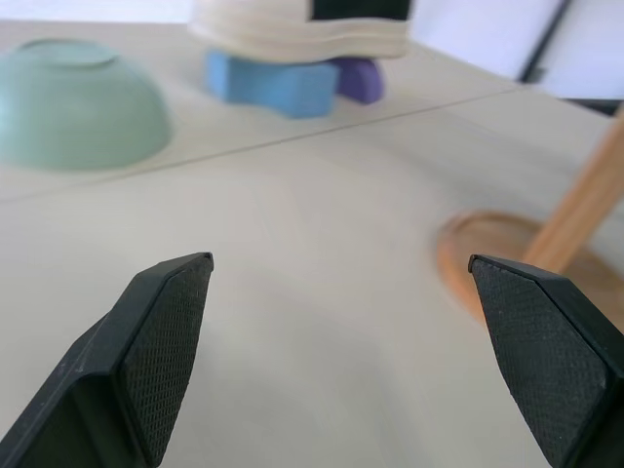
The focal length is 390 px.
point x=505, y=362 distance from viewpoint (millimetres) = 84
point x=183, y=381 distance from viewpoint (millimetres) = 80
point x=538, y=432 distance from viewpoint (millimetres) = 71
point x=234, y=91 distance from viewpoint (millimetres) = 363
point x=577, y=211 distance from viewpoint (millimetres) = 196
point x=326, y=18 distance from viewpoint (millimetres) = 323
